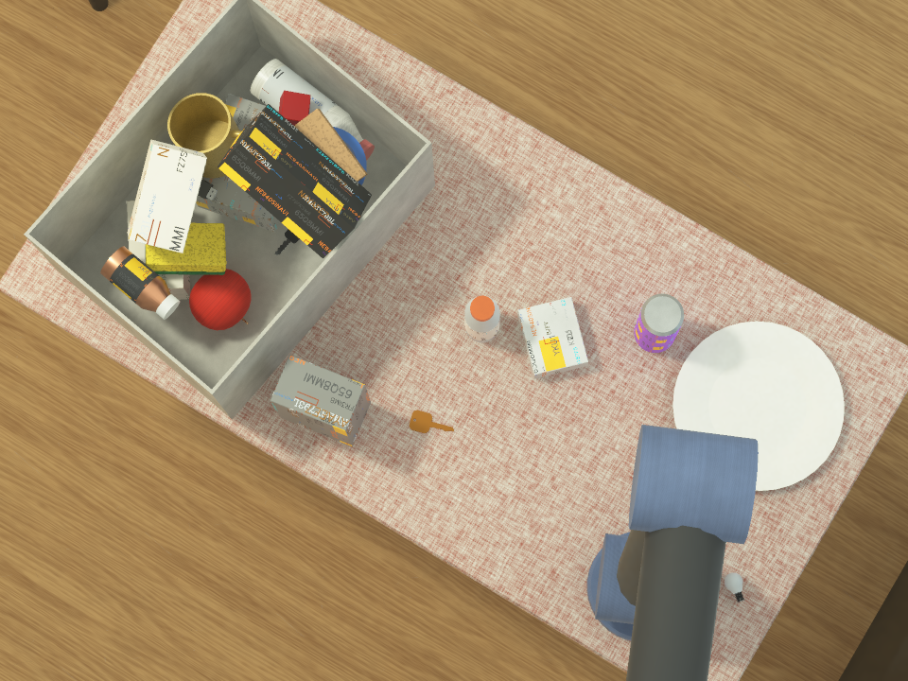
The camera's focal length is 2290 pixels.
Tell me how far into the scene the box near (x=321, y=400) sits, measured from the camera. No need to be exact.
approximately 2.8 m
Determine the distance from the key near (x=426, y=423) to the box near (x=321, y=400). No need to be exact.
approximately 0.2 m
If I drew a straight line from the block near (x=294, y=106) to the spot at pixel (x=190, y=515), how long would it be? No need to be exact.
approximately 0.9 m
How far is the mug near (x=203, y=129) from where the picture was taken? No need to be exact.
approximately 2.9 m
